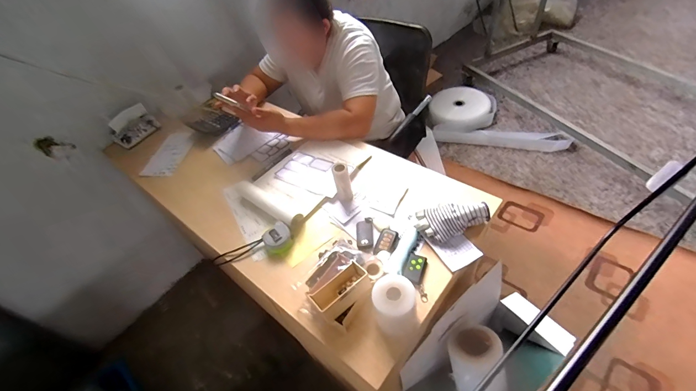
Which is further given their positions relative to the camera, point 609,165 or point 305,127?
point 609,165

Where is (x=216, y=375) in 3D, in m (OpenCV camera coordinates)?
(-0.495, 0.681, 1.256)

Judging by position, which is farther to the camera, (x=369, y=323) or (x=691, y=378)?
(x=691, y=378)

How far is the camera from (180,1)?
3.953 ft

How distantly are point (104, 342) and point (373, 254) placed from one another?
1406 mm

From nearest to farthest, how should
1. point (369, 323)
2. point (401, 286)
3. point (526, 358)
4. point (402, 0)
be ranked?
point (401, 286) → point (369, 323) → point (526, 358) → point (402, 0)

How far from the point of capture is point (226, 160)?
39.51 inches

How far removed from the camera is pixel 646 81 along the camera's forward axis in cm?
205.1

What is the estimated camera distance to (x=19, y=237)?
1.126 metres

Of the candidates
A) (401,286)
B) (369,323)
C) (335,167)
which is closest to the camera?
(401,286)

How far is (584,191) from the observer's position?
160.9 centimetres

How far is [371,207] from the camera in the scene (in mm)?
805

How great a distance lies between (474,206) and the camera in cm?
70.0

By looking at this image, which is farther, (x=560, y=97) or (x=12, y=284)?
(x=560, y=97)

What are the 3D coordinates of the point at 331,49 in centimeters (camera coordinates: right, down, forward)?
(-5.2, -44.8, 102.0)

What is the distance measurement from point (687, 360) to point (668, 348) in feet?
0.174

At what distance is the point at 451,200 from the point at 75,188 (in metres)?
1.289

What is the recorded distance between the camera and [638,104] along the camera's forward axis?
193.2cm

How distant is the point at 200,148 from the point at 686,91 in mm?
2597

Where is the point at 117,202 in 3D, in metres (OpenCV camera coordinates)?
(-0.923, 0.030, 1.331)

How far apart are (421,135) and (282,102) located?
2.404ft

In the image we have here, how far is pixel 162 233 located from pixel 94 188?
0.352m

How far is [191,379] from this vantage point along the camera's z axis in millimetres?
1206
